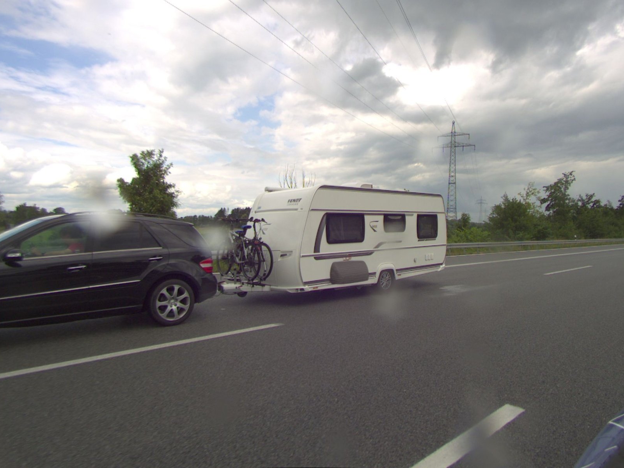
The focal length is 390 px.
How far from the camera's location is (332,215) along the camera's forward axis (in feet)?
27.1

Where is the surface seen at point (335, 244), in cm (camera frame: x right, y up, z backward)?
(49, -21, -821)

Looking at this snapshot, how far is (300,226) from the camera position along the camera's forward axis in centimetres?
828

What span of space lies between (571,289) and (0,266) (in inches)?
465

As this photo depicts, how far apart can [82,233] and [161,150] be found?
16078 millimetres

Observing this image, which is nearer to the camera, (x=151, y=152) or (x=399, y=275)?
(x=399, y=275)

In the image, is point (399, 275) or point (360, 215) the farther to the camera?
point (399, 275)

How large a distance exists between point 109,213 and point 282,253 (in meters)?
3.33

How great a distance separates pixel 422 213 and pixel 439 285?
6.45 feet

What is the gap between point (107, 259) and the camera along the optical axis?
5.56 meters

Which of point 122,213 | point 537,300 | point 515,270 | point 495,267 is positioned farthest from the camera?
point 495,267

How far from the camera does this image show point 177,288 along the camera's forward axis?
6.20 m

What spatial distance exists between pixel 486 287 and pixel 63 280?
31.2 ft

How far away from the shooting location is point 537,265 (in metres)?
16.9

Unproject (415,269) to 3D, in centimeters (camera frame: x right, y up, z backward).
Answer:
(273, -89, -1023)

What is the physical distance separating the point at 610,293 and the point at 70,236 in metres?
11.3

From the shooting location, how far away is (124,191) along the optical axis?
64.7ft

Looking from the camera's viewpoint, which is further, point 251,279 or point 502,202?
point 502,202

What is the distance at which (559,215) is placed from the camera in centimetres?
7154

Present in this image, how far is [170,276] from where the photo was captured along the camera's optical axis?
6.15 meters

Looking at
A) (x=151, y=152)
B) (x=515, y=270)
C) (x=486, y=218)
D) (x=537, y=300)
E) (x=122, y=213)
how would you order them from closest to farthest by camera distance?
(x=122, y=213) < (x=537, y=300) < (x=515, y=270) < (x=151, y=152) < (x=486, y=218)

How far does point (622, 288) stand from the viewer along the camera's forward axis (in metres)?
10.1

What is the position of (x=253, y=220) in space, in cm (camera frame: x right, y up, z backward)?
(-127, 29, -846)
